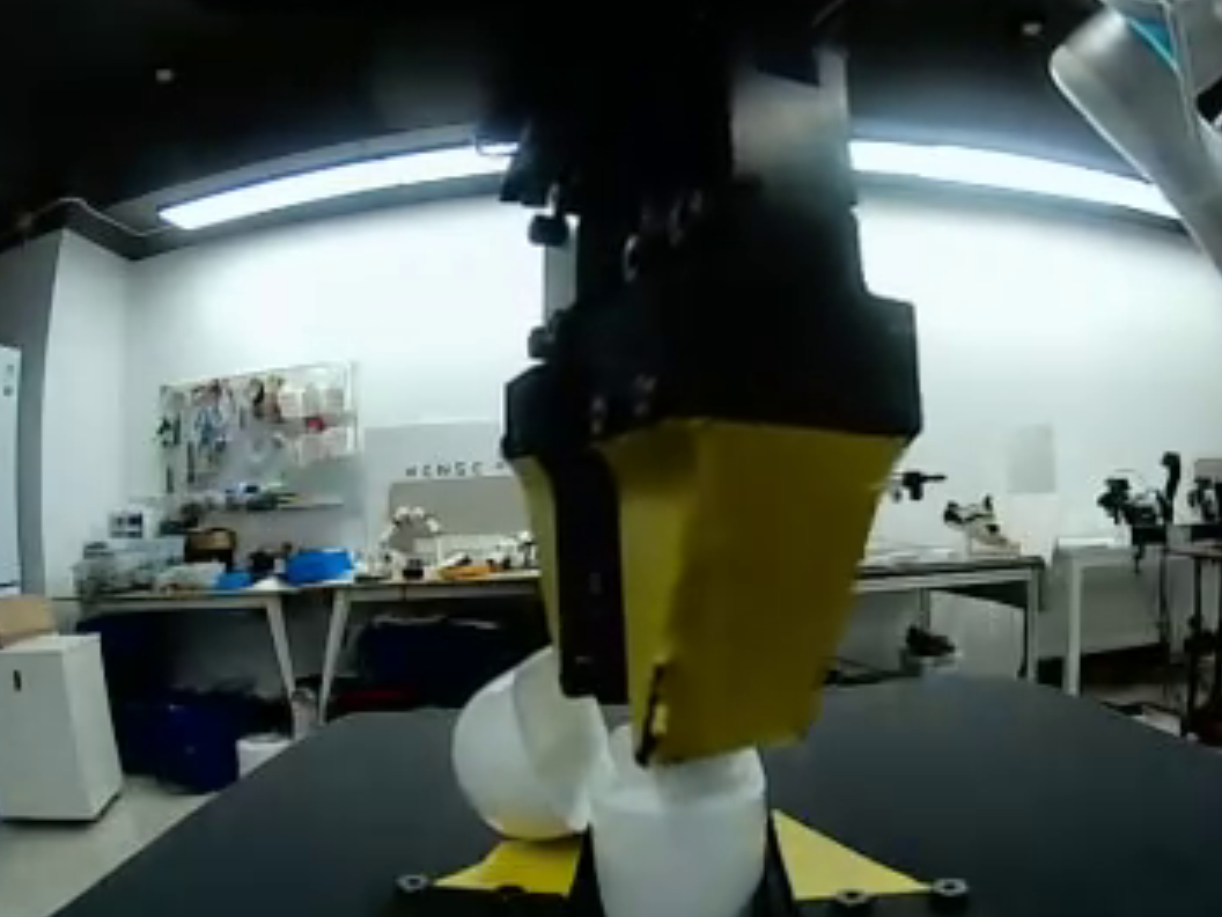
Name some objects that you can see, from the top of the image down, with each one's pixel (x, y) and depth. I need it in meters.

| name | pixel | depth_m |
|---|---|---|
| tool pegboard | [282, 435] | 2.955 |
| blue box | [303, 567] | 2.588 |

